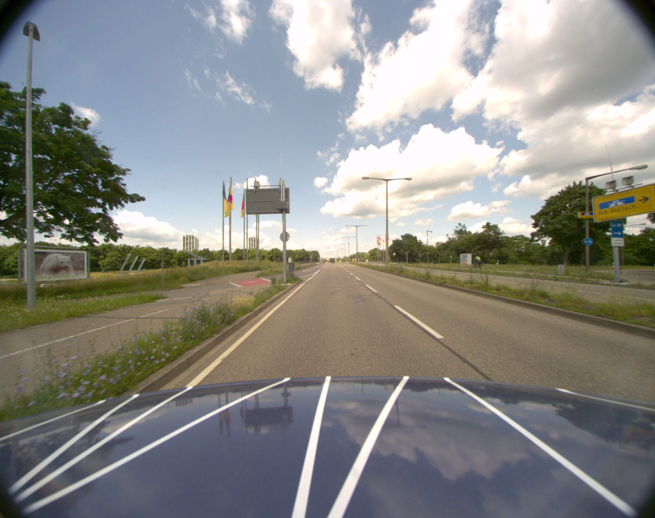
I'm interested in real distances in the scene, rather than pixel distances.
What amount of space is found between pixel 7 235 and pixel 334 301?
25.6 m

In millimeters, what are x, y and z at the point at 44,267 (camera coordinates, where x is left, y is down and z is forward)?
(45970, 922, 37182)

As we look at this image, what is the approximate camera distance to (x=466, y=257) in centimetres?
3595

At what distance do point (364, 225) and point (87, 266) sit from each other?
188 feet

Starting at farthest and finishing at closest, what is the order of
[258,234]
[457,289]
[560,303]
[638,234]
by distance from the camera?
[638,234] → [258,234] → [457,289] → [560,303]

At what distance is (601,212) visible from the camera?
1258 centimetres

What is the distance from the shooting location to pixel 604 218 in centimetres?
1243

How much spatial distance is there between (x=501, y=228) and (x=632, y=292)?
164ft

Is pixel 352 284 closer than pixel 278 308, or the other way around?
pixel 278 308

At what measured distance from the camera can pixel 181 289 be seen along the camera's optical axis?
55.9 feet

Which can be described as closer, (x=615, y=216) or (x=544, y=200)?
(x=615, y=216)

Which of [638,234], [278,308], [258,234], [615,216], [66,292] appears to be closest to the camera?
[278,308]

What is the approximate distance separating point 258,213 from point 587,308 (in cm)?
1388

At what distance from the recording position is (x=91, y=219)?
13255mm

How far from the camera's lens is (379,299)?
8980 mm

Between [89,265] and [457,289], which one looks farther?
[89,265]

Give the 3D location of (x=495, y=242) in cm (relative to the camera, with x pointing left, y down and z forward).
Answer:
(-3698, -427, 5116)

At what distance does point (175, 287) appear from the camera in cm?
1731

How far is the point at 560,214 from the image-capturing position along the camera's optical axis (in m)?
37.6

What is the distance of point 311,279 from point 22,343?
15422 mm

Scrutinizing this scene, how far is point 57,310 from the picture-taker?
21.6 feet

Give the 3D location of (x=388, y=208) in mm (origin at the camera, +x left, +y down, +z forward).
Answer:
(-6745, -6003, 26098)

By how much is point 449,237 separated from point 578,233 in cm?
3682
